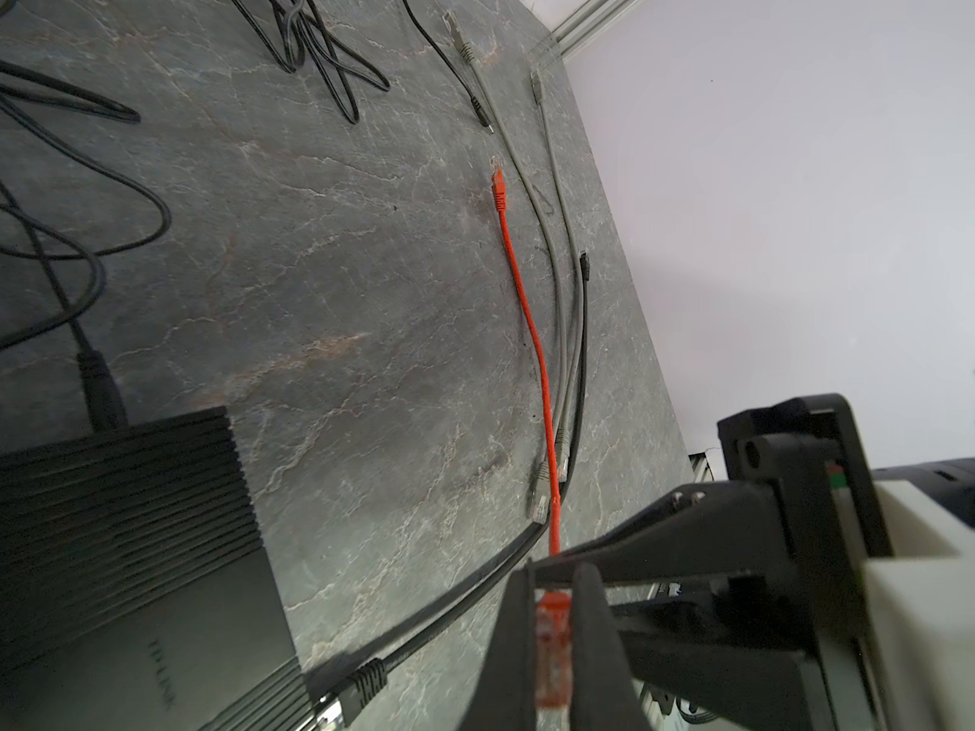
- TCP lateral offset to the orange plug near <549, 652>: right: 2 mm
